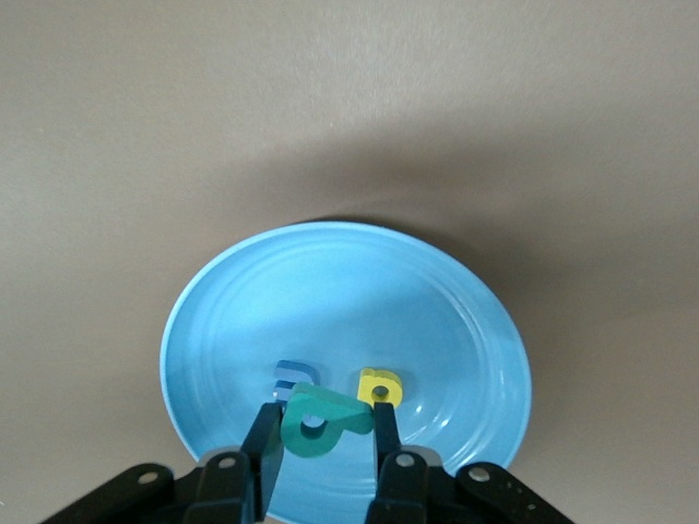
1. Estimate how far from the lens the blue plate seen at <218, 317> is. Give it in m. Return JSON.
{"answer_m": 0.230}
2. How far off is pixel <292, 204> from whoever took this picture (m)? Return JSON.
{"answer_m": 0.217}
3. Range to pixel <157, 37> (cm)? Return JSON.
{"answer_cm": 19.7}
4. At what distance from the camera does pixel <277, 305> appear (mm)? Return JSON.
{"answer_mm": 230}
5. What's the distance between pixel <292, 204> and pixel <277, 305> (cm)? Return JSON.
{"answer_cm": 5.5}
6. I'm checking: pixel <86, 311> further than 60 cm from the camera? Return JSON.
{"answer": false}
